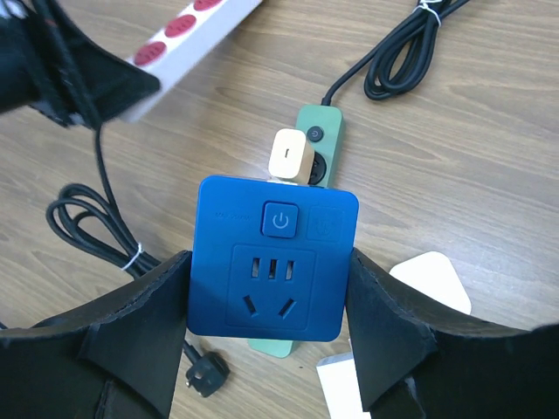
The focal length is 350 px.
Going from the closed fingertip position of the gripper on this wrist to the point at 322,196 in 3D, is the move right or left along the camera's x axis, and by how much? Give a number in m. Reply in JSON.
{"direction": "right", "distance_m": 0.021}

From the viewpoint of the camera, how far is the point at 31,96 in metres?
0.260

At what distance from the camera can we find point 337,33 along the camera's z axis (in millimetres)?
379

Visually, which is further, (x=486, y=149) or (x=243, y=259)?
(x=486, y=149)

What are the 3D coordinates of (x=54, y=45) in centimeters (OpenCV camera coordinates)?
(-16.1, -11.9, 24.3)

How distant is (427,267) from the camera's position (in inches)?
12.01

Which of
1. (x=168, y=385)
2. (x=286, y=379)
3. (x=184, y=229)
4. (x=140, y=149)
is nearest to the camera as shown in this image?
(x=168, y=385)

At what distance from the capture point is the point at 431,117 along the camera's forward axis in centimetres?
33.8

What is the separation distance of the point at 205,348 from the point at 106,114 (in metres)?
0.254

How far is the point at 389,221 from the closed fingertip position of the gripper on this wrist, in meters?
0.218

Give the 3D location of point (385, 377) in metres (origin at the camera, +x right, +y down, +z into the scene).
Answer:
(0.027, 0.043, 0.089)

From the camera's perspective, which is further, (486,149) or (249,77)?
(249,77)

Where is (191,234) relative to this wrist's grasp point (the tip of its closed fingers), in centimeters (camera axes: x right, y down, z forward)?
(-9.7, 0.6, 24.7)

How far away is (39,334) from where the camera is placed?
5.8 centimetres

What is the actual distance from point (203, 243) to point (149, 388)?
49mm

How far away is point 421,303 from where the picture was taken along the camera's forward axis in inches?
3.42

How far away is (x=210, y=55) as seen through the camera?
424mm

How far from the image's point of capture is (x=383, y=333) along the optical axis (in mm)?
90

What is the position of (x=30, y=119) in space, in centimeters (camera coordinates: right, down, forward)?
(-36.7, -13.6, 49.8)

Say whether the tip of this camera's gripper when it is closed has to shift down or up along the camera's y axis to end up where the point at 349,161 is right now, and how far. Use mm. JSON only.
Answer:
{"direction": "up", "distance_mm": 72}

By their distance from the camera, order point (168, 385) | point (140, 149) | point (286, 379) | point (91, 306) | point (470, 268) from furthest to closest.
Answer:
point (140, 149) → point (286, 379) → point (470, 268) → point (168, 385) → point (91, 306)

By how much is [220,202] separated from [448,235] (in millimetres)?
265

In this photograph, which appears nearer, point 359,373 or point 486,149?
point 359,373

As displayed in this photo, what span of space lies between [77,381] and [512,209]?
1.142 ft

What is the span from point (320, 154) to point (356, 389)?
21.4cm

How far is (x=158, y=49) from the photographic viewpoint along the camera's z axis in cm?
33.3

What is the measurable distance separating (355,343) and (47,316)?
46.5 centimetres
